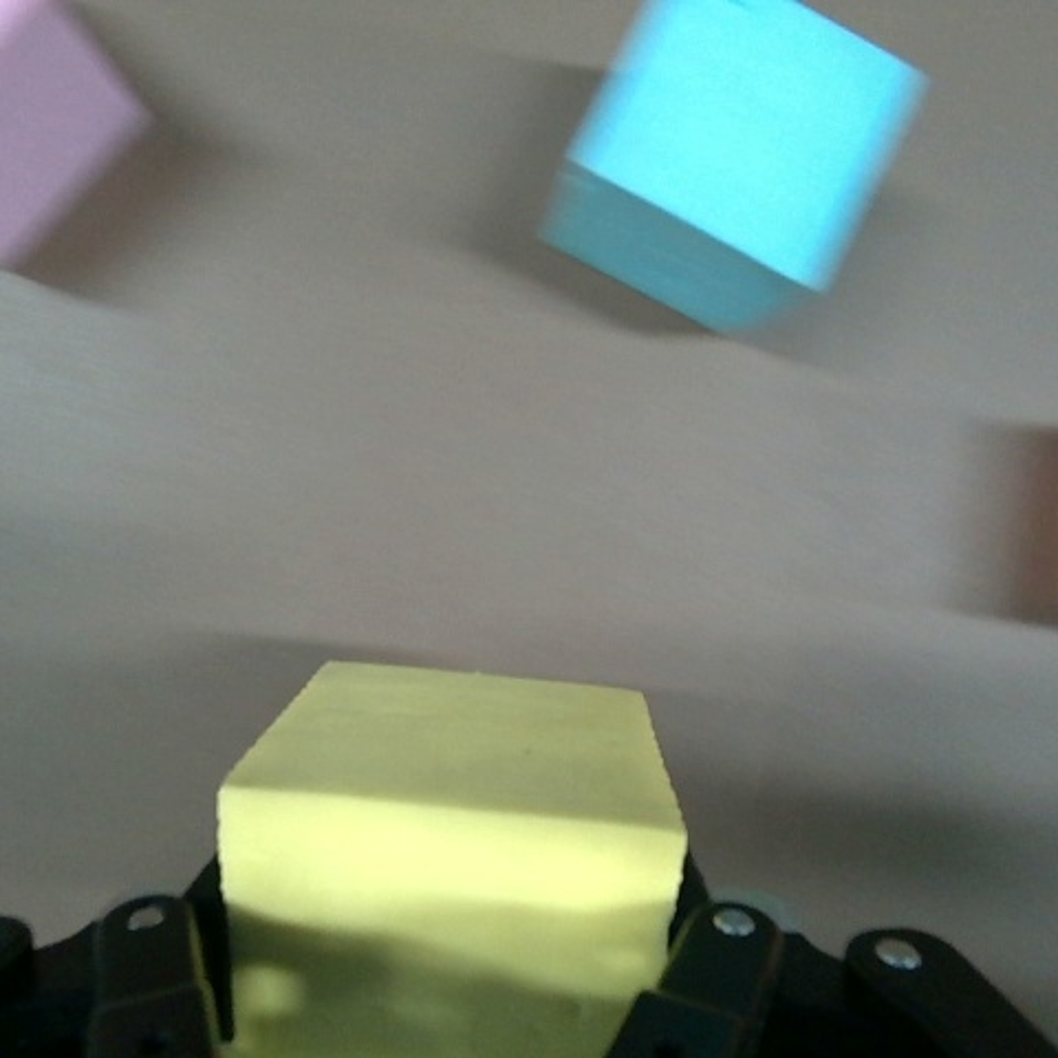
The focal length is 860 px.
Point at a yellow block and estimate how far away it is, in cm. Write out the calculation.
Location: (450, 847)
Edge pixels: (221, 860), (682, 860)
Size in pixels = 682 - 221 = 461 px
True size ≈ 6.2 cm
Depth = focal length · true size / size in pixels = 860 · 6.2 / 461 = 11.6 cm
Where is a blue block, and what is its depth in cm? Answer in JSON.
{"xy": [739, 137], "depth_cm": 19.3}
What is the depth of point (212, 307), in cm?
24.3
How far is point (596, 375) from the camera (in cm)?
25.3
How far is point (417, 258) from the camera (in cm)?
24.8
